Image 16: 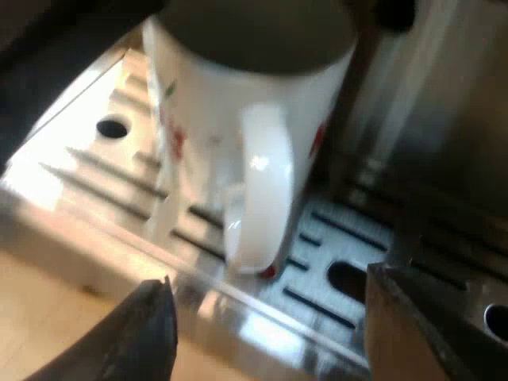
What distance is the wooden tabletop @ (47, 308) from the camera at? ~26.8cm
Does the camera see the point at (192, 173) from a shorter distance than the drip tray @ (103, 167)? yes
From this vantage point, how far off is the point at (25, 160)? ~25.4cm
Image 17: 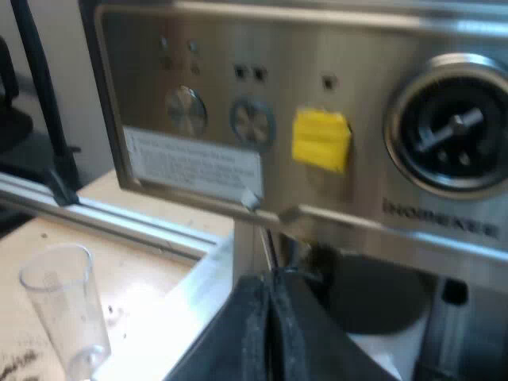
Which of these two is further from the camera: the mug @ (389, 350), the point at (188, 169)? the mug @ (389, 350)
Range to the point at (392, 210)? ~18.5cm
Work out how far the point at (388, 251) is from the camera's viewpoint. ~19.6cm
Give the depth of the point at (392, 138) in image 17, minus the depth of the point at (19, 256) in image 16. -10.5cm
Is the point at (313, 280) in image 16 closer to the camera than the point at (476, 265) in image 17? no
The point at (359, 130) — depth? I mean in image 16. ~27.3cm
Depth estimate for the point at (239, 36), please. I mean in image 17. ~17.7cm
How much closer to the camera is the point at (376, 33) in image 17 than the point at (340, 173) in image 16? 12.5cm
